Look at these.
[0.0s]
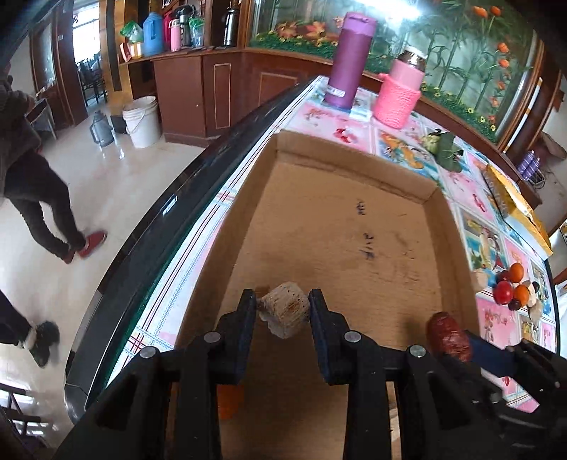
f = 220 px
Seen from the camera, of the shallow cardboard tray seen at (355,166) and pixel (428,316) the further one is the shallow cardboard tray seen at (355,166).
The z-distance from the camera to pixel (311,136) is 21.2 centimetres.
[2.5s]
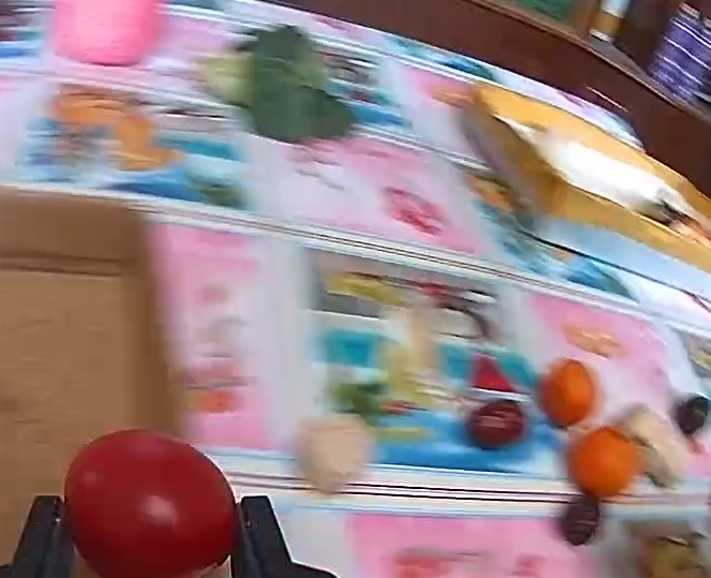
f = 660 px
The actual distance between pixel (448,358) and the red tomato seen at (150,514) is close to 23.1 centimetres.
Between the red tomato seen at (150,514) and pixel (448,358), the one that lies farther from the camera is pixel (448,358).
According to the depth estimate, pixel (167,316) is 21.6 centimetres from the camera.
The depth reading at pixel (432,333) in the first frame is 10.5 centimetres.
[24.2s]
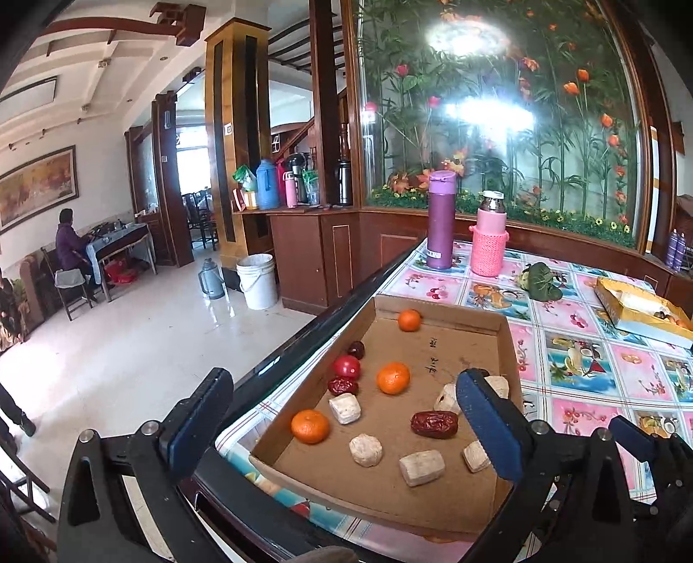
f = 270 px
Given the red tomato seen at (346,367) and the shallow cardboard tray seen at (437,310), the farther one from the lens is the shallow cardboard tray.
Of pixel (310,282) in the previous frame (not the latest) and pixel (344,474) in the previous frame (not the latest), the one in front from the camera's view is pixel (344,474) in the previous frame (not the latest).
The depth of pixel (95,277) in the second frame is 26.4 centimetres.
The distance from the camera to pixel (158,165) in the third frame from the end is 130.0 centimetres.
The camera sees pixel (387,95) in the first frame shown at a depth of 32.1 centimetres.
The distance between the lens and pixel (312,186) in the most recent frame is 169.8 centimetres.
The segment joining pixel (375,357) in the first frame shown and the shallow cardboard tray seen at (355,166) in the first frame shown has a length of 20.7 centimetres.
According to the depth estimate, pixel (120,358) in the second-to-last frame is 23.8 centimetres from the camera.
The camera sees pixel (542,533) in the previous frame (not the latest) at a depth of 26.1 centimetres.
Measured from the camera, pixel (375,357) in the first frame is 6.4 centimetres away.
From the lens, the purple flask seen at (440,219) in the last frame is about 54.7 centimetres away.
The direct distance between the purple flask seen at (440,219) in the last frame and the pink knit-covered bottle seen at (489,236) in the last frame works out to 11.6 centimetres.
